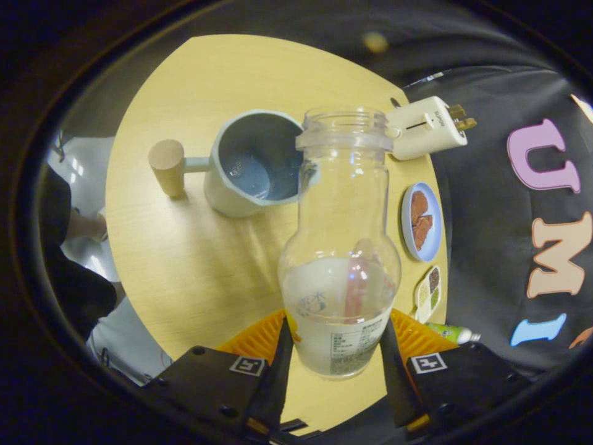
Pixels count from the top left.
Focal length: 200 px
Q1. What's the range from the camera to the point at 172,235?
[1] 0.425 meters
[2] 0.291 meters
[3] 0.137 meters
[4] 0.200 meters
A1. [4] 0.200 meters

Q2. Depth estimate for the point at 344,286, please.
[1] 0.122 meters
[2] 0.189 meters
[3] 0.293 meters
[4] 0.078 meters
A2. [4] 0.078 meters

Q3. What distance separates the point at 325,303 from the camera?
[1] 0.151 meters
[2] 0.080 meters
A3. [2] 0.080 meters

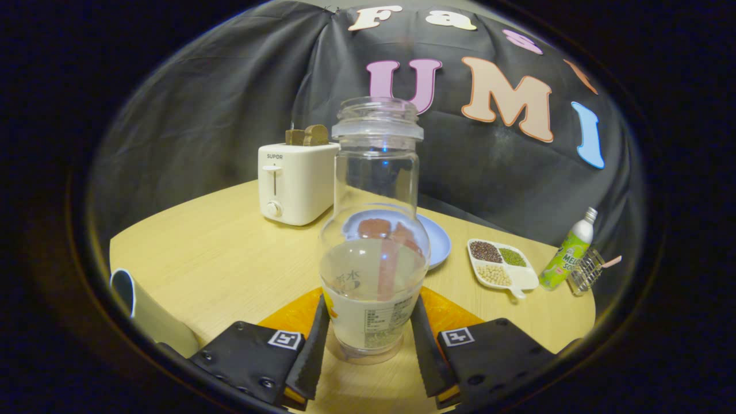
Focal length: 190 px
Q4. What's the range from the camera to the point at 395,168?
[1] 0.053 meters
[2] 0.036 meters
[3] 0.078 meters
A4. [3] 0.078 meters

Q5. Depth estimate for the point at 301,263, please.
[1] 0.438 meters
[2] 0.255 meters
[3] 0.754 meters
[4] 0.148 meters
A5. [2] 0.255 meters

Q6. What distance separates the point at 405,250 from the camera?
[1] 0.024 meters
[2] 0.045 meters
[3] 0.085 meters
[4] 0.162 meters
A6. [3] 0.085 meters

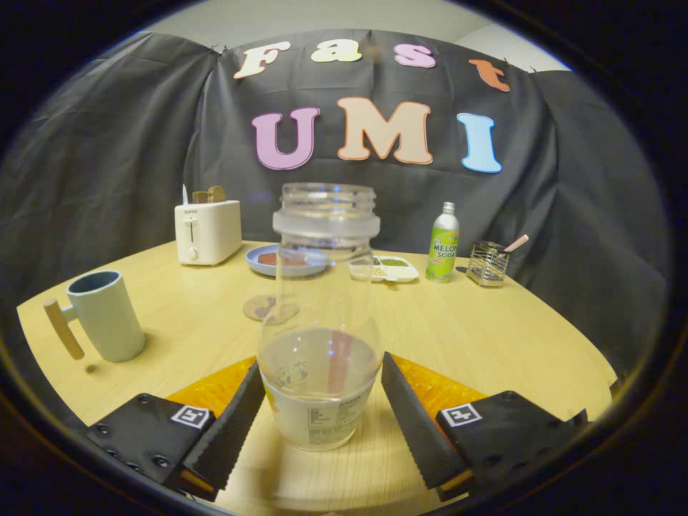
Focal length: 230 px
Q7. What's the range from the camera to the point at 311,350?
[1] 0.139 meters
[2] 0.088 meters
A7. [2] 0.088 meters

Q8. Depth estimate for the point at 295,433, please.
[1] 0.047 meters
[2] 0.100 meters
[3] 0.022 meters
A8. [2] 0.100 meters

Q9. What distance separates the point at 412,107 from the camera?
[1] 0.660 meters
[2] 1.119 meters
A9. [1] 0.660 meters

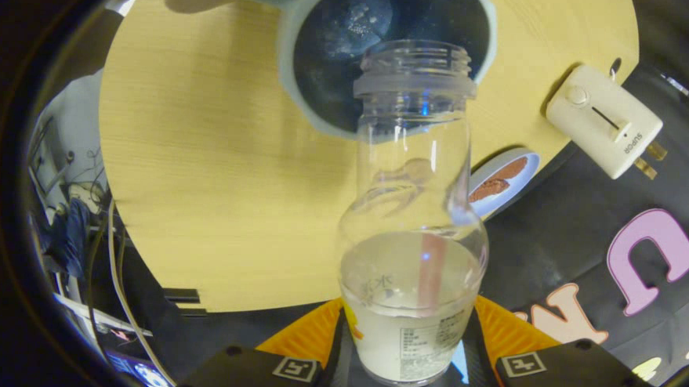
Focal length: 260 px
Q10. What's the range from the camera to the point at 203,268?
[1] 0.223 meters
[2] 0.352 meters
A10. [2] 0.352 meters

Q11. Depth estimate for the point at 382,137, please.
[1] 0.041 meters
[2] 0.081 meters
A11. [2] 0.081 meters

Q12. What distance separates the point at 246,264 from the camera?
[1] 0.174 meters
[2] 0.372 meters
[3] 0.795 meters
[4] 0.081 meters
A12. [2] 0.372 meters

